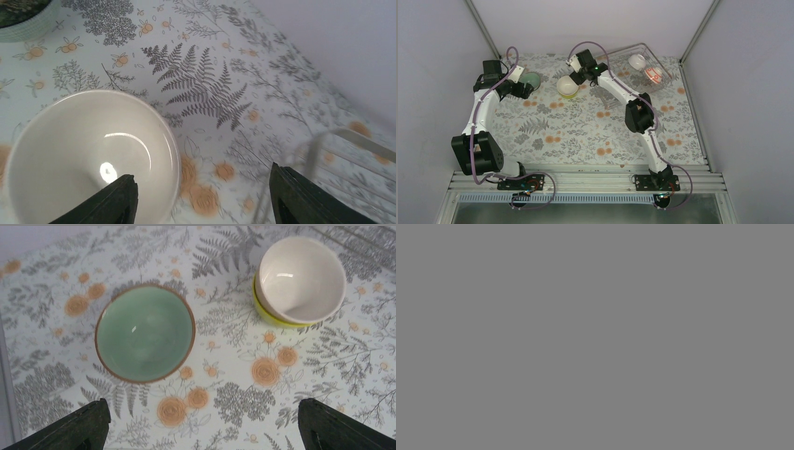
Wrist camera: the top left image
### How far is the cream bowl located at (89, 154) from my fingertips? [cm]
14.1

